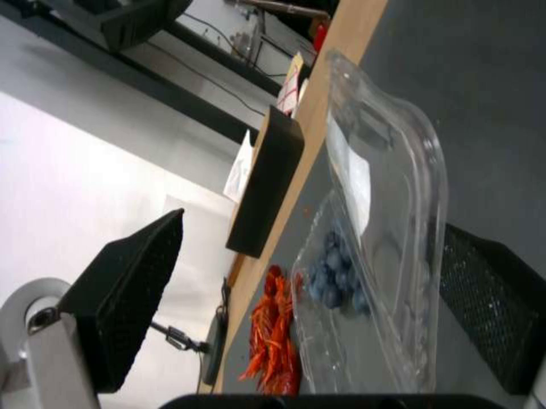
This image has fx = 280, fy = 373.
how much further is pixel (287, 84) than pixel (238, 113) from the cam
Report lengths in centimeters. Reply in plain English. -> Measured from the camera, pixel (287, 84) sits behind pixel (238, 113) by 28.5 cm.
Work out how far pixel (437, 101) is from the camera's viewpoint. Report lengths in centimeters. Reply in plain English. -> From the look of it, pixel (437, 101) is 22.6 cm from the camera.
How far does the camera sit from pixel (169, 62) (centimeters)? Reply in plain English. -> The picture puts pixel (169, 62) at a depth of 91.1 cm.
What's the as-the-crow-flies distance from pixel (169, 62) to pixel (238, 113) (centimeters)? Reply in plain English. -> Between pixel (169, 62) and pixel (238, 113), the distance is 27.5 cm.
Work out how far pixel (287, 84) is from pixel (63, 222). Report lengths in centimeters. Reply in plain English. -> The segment joining pixel (287, 84) and pixel (63, 222) has a length of 85.5 cm.
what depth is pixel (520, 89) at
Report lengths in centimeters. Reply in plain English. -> Seen from the camera, pixel (520, 89) lies at a depth of 16.6 cm.
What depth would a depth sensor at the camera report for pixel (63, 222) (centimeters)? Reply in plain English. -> Along the camera's viewing axis, pixel (63, 222) is 70.7 cm out.
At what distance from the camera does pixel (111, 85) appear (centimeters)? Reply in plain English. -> Pixel (111, 85) sits 74.9 cm from the camera.
